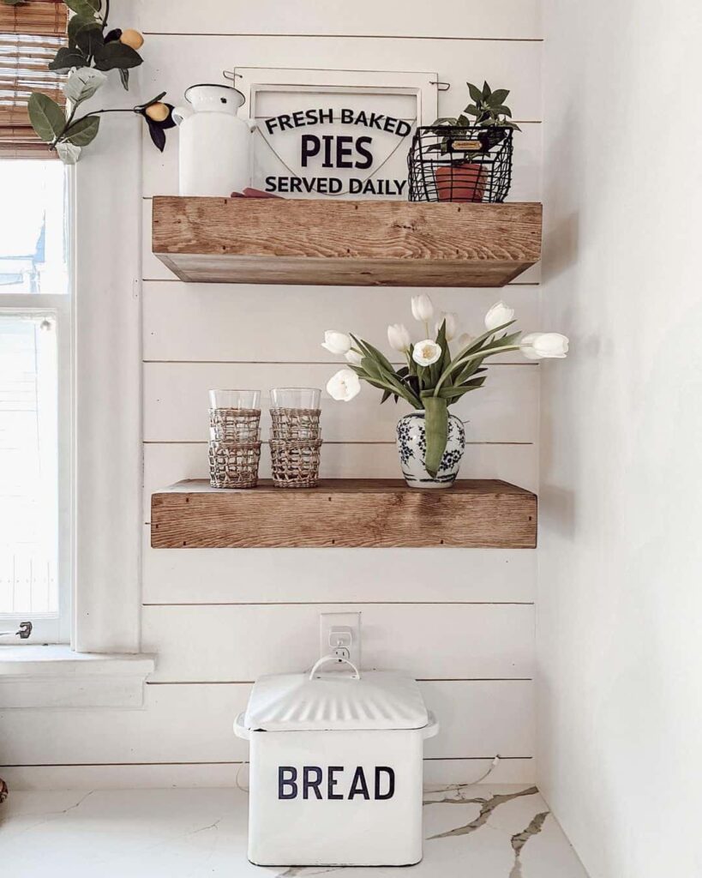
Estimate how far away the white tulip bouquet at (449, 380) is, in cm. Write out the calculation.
Edges: (424, 471), (566, 336)
True size ~ 27.8 cm
Size in pixels = sqrt((566 - 424)**2 + (471 - 336)**2) = 196 px
Focal length ~ 740 px
Depth = focal length * true size / size in pixels = 740 * 27.8 / 196 = 105.0 cm
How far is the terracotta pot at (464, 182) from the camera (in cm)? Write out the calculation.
Edges: (435, 182), (486, 182)
True size ~ 7.3 cm
Size in pixels = 486 - 435 = 51 px
Depth = focal length * true size / size in pixels = 740 * 7.3 / 51 = 105.9 cm
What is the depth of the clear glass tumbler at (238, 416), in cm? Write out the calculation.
Edges: (234, 389), (234, 442)
True size ~ 7.6 cm
Size in pixels = 442 - 389 = 53 px
Depth = focal length * true size / size in pixels = 740 * 7.6 / 53 = 106.1 cm
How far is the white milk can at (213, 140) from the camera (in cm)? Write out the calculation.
Edges: (211, 84), (216, 197)
True size ~ 16.2 cm
Size in pixels = sqrt((216 - 211)**2 + (197 - 84)**2) = 113 px
Depth = focal length * true size / size in pixels = 740 * 16.2 / 113 = 106.1 cm
